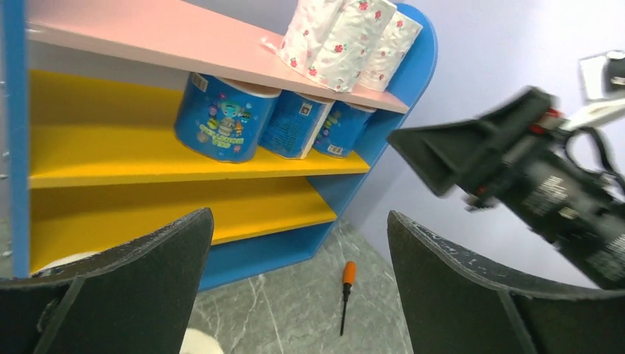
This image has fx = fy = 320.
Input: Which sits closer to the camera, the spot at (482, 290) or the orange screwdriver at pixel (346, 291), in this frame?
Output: spot at (482, 290)
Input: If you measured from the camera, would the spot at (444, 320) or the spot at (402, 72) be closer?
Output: spot at (444, 320)
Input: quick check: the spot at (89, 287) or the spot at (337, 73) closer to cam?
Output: spot at (89, 287)
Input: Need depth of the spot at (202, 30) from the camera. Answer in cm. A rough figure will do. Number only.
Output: 35
